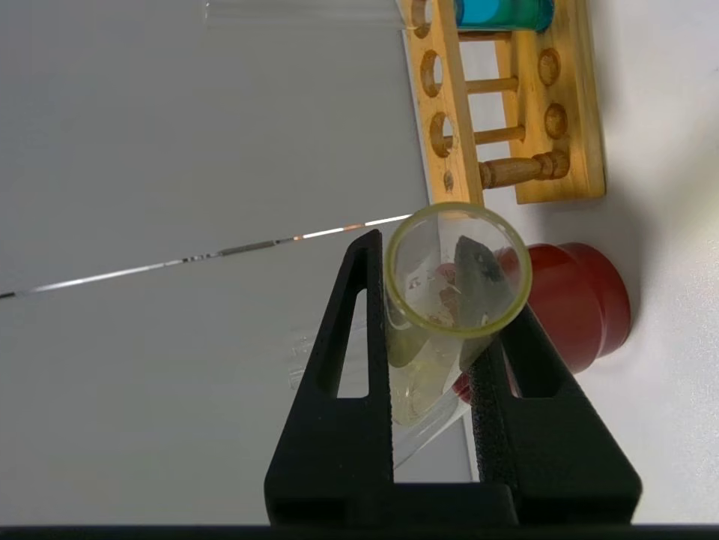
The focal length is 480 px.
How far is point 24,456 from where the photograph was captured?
37.4 centimetres

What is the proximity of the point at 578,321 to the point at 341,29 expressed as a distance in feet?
1.073

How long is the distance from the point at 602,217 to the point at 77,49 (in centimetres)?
38.1

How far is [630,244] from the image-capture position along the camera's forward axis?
0.251 m

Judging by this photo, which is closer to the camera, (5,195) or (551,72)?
(551,72)

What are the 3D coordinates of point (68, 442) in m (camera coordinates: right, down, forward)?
(-0.226, 0.134, 0.383)

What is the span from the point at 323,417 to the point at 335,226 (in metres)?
0.367

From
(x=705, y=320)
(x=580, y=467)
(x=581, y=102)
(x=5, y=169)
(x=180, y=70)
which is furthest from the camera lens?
(x=180, y=70)

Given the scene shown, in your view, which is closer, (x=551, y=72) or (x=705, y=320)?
(x=705, y=320)

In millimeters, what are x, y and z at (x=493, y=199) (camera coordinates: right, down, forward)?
(102, -53, 362)

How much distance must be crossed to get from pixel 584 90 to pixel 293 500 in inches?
10.01

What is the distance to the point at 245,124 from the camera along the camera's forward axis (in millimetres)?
406

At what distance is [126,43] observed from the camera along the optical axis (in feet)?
1.217

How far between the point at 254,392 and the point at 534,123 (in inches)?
12.33

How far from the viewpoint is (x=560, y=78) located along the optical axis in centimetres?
25.4

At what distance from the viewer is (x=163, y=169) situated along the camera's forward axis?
388 millimetres

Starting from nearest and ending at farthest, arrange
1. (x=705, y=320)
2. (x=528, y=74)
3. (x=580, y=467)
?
1. (x=580, y=467)
2. (x=705, y=320)
3. (x=528, y=74)

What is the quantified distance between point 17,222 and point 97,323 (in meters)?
0.092

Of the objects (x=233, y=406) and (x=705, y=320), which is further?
(x=233, y=406)

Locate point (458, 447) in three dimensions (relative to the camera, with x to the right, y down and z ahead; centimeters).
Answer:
(10.5, 18.6, 50.3)

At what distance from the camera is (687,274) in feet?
0.730

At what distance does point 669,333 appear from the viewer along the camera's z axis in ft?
0.785

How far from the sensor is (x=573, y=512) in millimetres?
64
